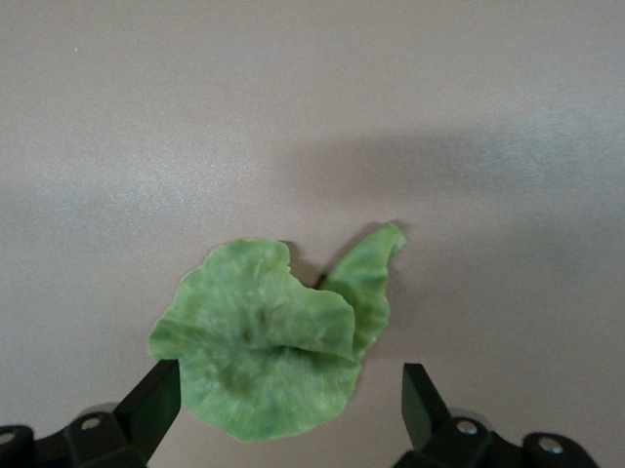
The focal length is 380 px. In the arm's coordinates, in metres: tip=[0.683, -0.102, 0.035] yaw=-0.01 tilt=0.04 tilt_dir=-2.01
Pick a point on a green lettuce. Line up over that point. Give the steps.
Green lettuce: at (268, 348)
Going straight down, the gripper lands at: (296, 353)
Error right in the picture ≈ -0.015 m
Error up in the picture ≈ 0.001 m
Picture right, in the arm's axes = (cos(yaw), sin(yaw)) = (cos(-0.01), sin(-0.01)) = (1.000, -0.010)
Picture up, in the arm's axes = (-sin(yaw), cos(yaw)) = (0.010, 1.000)
Move = error right × picture right + error up × picture up = -0.015 × (1.000, -0.010) + 0.001 × (0.010, 1.000) = (-0.015, 0.001) m
New position = tip + move = (0.683, -0.102) + (-0.015, 0.001) = (0.668, -0.101) m
Distance to move = √((-0.015)² + 0.001²) = 0.015 m
Lined up to begin with (within 0.02 m)? 0.015 < 0.02, so yes
